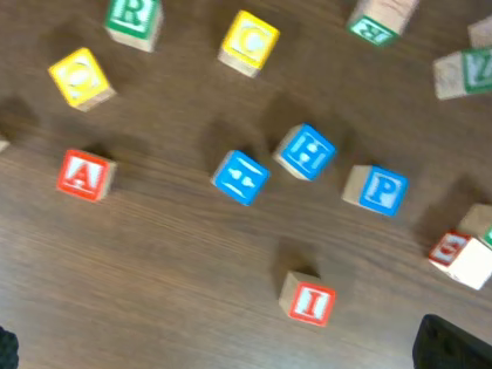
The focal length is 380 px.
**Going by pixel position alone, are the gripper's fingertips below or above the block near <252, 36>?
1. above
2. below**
2

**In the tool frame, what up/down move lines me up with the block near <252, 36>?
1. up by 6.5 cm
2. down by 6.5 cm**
1

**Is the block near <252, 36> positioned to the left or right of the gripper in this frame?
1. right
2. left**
1

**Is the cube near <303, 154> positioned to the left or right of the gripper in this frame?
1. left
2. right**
2

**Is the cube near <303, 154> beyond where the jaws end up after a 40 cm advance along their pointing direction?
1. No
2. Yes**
1

